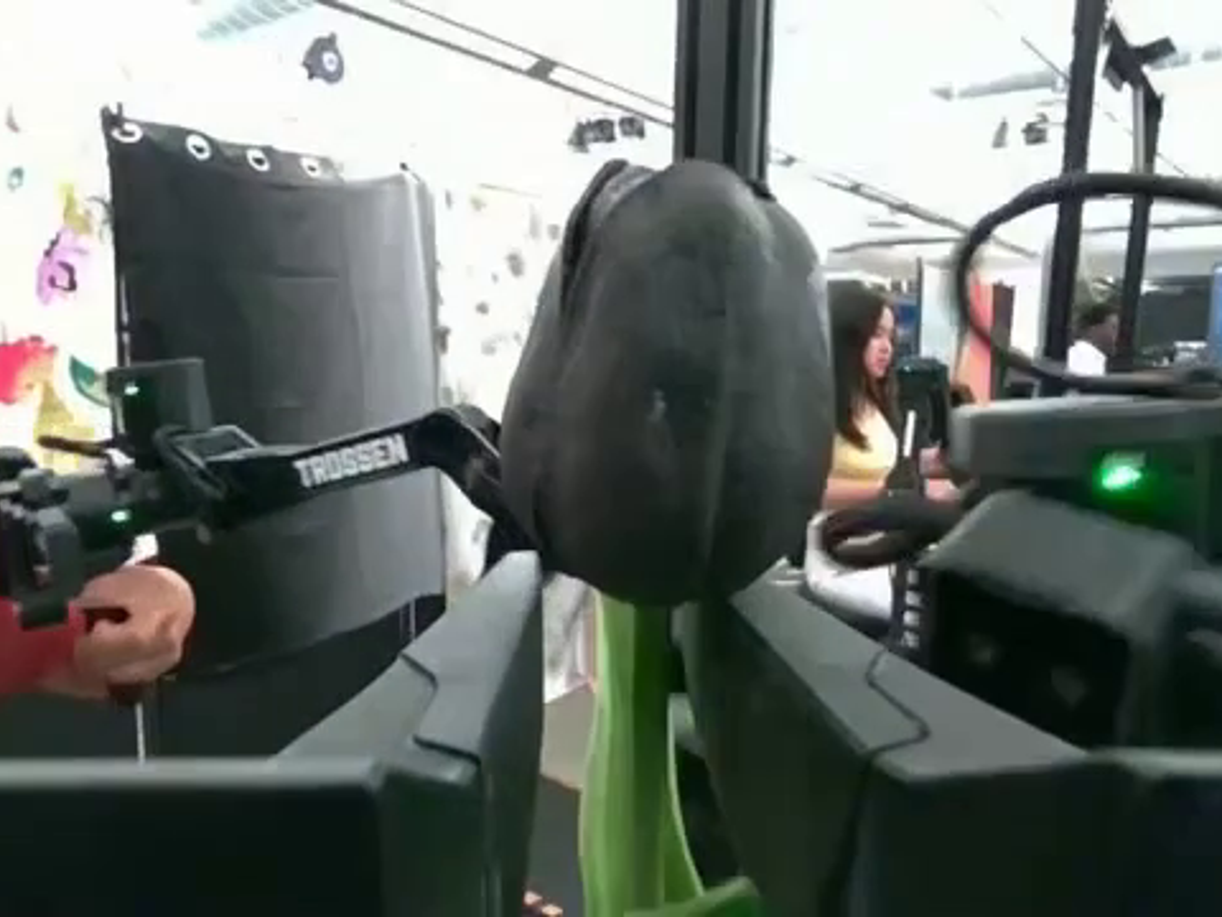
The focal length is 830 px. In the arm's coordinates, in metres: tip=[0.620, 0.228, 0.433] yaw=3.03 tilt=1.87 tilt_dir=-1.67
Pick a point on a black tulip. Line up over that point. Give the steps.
Black tulip: pixel (668, 383)
Going straight down, the gripper lands at: (588, 753)
Gap right in the image: about 0.002 m
Gap up in the image: about -0.028 m (measured in the arm's xy plane; from this camera angle, the point appears above the landing spot)
Image right, in the arm's axes = (cos(yaw), sin(yaw)) = (cos(3.03), sin(3.03)) = (-0.994, 0.111)
Image up, in the arm's axes = (-sin(yaw), cos(yaw)) = (-0.111, -0.994)
Move = gap right * image right + gap up * image up = 0.002 * (-0.994, 0.111) + (-0.028) * (-0.111, -0.994) = (0.001, 0.028) m
Target = tip + move = (0.620, 0.228) + (0.001, 0.028) = (0.621, 0.256) m
Length of the move = sqrt(0.001^2 + 0.028^2) = 0.028 m
Lined up to begin with (within 0.02 m)? 0.028 >= 0.02, so no
